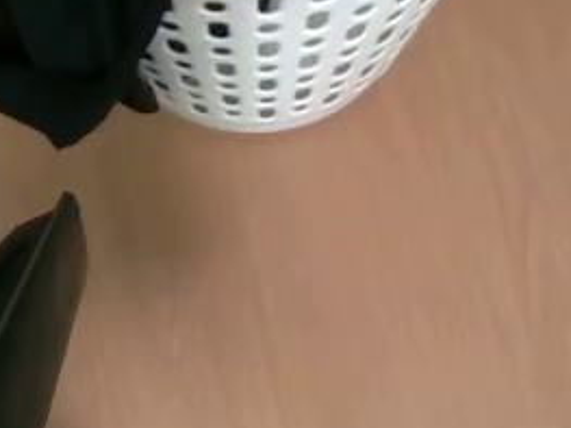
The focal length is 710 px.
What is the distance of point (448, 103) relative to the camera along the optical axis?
759 mm

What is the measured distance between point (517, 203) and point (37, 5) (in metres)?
0.503

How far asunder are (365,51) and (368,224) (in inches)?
7.86

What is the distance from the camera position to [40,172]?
73.0cm

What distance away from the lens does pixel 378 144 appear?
29.31 inches

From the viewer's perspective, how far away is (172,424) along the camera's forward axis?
662 mm

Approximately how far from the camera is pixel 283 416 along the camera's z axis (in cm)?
66.7

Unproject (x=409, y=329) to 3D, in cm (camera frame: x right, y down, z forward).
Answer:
(12.2, 11.3, 69.1)

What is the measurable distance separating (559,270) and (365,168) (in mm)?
220

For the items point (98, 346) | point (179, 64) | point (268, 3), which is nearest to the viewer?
point (268, 3)

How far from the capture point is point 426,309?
0.697 metres

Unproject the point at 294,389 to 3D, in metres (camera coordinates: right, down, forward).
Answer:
(0.009, 0.169, 0.674)

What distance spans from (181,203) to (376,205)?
19.8cm

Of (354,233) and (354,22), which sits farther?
(354,233)

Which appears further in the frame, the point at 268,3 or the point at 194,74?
the point at 194,74

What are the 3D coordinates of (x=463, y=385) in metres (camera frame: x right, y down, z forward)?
(0.172, 0.166, 0.674)

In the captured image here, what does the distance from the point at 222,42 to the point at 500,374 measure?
0.412m

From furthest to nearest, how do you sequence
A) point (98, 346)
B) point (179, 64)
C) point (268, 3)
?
point (98, 346), point (179, 64), point (268, 3)

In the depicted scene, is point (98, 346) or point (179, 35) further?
point (98, 346)

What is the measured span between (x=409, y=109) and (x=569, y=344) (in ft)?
0.945

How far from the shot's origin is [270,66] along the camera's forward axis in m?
0.561

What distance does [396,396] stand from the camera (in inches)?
26.42

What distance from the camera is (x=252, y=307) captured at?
27.41 inches
